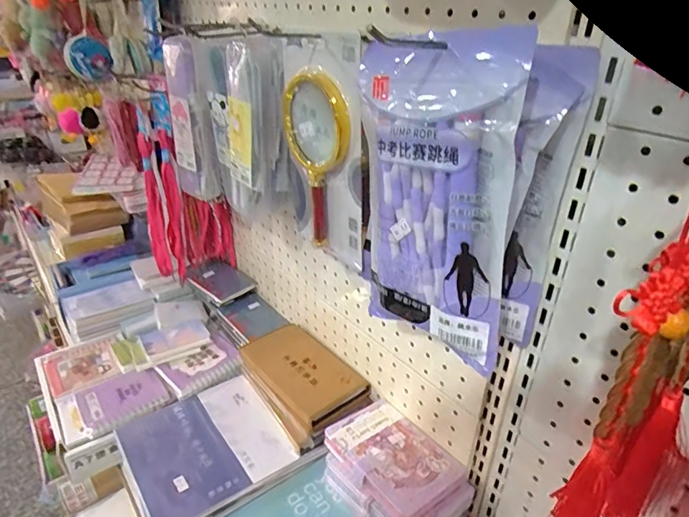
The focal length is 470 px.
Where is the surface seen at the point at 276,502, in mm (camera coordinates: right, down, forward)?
(-83, 298, 569)

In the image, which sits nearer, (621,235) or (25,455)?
(621,235)

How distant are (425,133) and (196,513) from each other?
0.489 meters

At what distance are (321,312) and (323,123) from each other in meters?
0.337

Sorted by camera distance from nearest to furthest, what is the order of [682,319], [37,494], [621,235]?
[682,319] < [621,235] < [37,494]

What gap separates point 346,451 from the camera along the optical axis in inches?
21.41

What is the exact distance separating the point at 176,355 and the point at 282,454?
24.4cm

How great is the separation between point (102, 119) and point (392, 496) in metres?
1.074

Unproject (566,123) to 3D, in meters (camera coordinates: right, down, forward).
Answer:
(0.155, -0.095, 0.326)

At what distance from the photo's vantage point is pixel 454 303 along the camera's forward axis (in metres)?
0.351

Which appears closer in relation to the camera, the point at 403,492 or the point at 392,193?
the point at 392,193

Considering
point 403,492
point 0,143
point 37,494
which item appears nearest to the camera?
point 403,492

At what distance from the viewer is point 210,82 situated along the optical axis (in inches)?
22.61

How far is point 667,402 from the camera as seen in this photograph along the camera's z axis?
0.297 m

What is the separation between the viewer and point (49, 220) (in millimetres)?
1148

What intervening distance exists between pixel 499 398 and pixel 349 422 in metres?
0.196

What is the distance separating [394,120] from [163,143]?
532 mm

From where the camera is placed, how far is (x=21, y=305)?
132.6 centimetres

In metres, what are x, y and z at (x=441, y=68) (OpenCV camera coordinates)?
(0.066, -0.128, 0.314)

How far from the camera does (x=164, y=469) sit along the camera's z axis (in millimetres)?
585

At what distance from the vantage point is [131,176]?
3.379 feet

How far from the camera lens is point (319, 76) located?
42.1 cm

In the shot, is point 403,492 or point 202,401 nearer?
point 403,492
